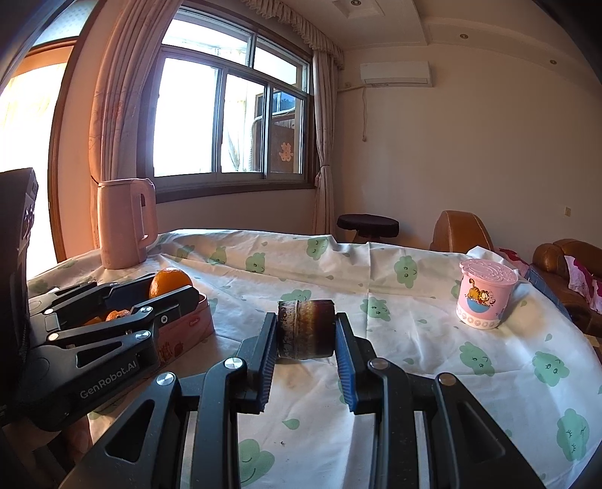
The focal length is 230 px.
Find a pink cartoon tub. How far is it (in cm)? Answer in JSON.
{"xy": [488, 282], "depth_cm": 23.7}
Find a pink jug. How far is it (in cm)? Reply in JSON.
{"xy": [126, 223], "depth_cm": 42.2}
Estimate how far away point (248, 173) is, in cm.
170.7
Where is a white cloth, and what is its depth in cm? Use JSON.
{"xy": [310, 442], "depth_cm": 13.6}
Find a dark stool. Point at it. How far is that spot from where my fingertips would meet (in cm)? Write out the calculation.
Where the fingertips would meet: at (305, 322), depth ≈ 12.9 cm
Dark stool: at (368, 226), depth ≈ 195.5 cm
Forward = object depth - fingertip depth = 195.5 - 12.9 = 182.6 cm
Right of the fingertips ≈ 56.9 cm
Down from the fingertips ≈ -32.2 cm
Straight-line distance = sqrt(forward^2 + right^2 + down^2) = sqrt(182.6^2 + 56.9^2 + (-32.2)^2) = 194.0 cm
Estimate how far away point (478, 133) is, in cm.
153.6
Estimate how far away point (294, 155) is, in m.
2.208
